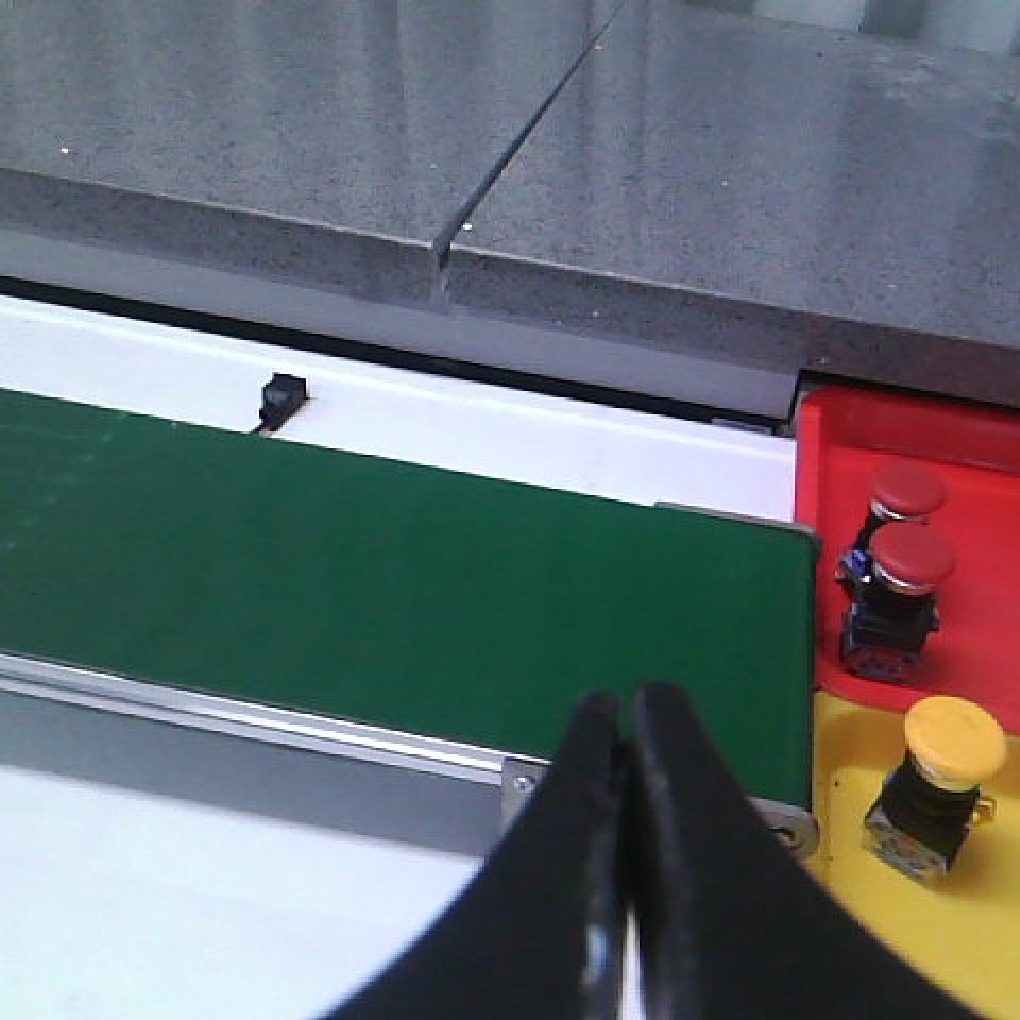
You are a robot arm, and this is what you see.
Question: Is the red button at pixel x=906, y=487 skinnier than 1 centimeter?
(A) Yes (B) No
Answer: (B)

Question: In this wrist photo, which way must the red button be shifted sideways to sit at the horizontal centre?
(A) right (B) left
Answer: (B)

